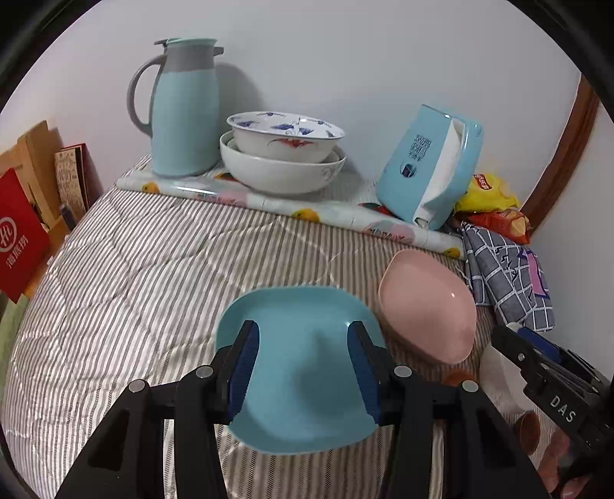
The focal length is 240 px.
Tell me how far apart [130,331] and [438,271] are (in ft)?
1.250

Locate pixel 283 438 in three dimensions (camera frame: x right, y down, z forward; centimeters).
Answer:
(-1.5, 13.6, 15.0)

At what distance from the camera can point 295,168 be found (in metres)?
0.268

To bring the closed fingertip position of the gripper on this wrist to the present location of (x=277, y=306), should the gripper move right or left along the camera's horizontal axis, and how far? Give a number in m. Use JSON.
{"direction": "left", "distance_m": 0.023}

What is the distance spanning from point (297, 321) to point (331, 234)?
5.86 inches

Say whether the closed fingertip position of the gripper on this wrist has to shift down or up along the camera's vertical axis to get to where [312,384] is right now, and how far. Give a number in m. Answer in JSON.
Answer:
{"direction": "down", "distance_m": 0.068}

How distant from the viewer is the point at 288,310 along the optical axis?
0.711 ft

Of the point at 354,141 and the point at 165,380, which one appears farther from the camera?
the point at 354,141

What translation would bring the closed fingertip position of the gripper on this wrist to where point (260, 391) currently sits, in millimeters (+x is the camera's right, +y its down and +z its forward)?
(-36, 70, 45)

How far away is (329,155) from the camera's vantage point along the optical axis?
34.2 centimetres

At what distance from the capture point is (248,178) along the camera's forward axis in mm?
290

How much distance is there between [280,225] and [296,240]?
32 mm

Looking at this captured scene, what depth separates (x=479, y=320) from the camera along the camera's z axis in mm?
279

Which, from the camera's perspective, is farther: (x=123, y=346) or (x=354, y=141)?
(x=354, y=141)

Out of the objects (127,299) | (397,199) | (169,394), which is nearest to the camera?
(169,394)

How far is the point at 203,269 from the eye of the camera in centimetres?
24.9

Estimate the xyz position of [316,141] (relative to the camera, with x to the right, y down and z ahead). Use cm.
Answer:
(1.6, -15.8, 26.8)

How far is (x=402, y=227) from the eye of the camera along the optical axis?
32.2 cm

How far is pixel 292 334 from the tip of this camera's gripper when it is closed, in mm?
85

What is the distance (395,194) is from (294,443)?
1.199 feet

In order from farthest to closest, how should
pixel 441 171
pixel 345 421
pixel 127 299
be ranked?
pixel 441 171 → pixel 127 299 → pixel 345 421

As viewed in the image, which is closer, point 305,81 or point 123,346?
point 123,346

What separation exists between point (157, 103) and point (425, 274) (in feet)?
1.551

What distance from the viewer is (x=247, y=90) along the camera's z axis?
1.120 ft

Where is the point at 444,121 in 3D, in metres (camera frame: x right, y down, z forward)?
(0.206, -0.211, 0.248)

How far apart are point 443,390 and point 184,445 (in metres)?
0.085

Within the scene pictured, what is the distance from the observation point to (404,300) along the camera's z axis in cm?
27.5
